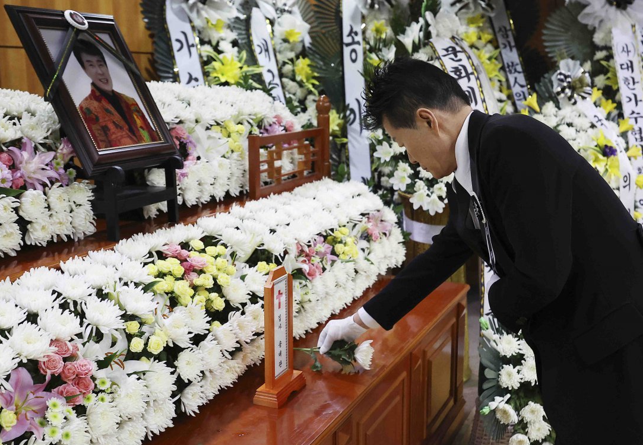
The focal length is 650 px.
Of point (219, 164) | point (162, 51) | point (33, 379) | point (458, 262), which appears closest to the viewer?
point (33, 379)

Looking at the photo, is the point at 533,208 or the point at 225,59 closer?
the point at 533,208

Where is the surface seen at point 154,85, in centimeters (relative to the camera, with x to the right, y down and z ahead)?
(-60, -49, 233)

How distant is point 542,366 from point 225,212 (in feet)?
3.55

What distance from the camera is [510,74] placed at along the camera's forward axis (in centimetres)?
375

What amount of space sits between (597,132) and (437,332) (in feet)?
4.73

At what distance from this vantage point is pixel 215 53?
10.2ft

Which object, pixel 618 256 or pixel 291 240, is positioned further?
pixel 291 240

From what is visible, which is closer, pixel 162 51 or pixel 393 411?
pixel 393 411

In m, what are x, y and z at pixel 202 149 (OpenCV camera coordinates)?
(-0.40, -0.25, 2.20)

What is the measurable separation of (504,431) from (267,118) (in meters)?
1.40

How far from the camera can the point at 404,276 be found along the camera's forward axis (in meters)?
1.77

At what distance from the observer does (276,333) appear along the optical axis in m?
1.57

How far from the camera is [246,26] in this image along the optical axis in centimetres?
335

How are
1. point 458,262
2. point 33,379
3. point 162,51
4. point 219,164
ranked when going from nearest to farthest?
point 33,379 → point 458,262 → point 219,164 → point 162,51

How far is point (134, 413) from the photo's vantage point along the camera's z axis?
1318 mm

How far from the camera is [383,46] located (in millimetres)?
3417

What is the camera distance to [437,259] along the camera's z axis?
1.72 metres

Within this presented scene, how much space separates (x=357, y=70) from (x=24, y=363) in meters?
2.62

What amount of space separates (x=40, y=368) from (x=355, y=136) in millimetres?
2532

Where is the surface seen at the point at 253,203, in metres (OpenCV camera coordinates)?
(-0.22, -0.06, 2.16)

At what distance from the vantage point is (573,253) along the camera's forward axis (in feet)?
4.19

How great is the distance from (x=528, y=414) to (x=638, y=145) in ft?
6.00
